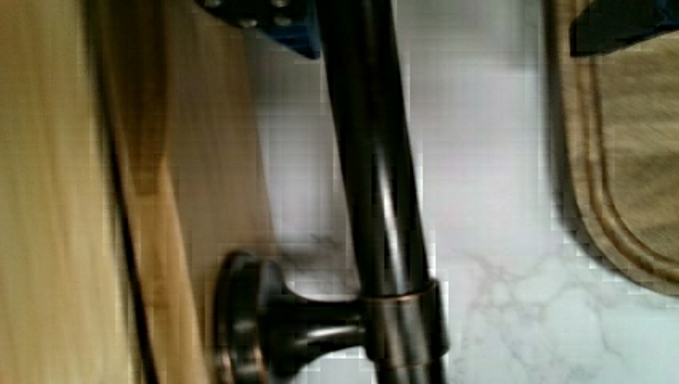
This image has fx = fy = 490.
The camera sees pixel (282, 183) at a depth of nine inches.
The z-distance from the camera to pixel (2, 101) is four inches.
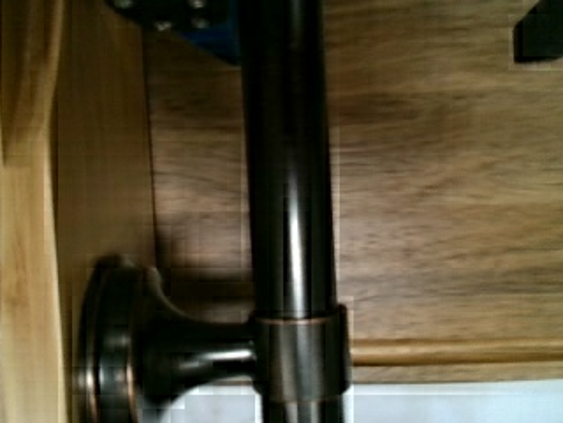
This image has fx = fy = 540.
The camera sees pixel (474, 312) at a depth of eight inches.
The z-distance from the camera to pixel (463, 163) is eight inches.
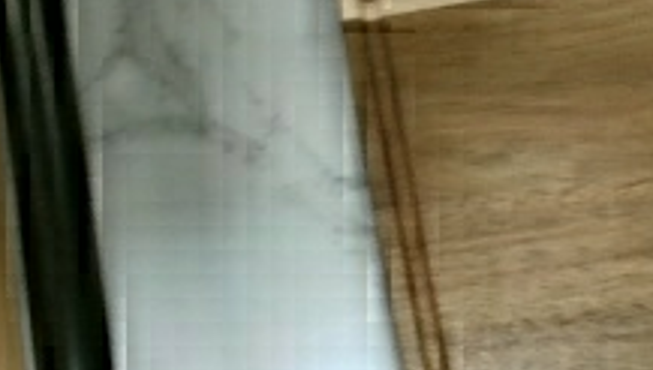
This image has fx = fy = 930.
The camera sees pixel (636, 200) at a depth of thirteen inches.
The z-distance from the camera to pixel (564, 148) is thirteen inches.
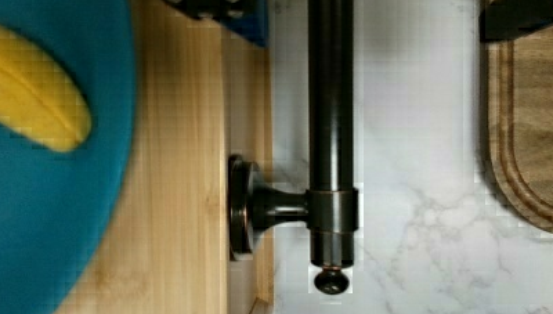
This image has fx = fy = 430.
The camera sees pixel (159, 38) at a depth of six inches.
The z-distance from the camera to pixel (105, 53) is six inches.
